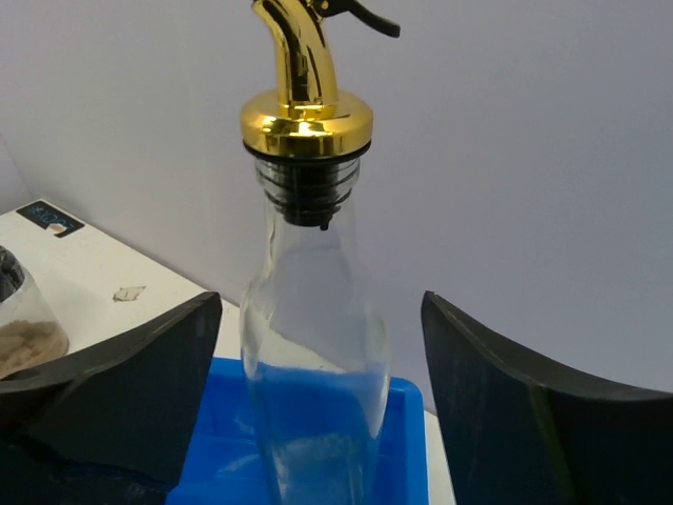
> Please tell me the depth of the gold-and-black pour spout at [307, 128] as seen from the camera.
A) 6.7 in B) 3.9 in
B
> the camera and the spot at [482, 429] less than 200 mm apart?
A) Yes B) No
A
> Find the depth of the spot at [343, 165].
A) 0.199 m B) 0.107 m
B
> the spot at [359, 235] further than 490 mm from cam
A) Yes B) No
B
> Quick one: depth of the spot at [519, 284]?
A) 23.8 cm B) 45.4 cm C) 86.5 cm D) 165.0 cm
A
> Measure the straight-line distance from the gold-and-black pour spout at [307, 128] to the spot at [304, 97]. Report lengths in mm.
8 mm.
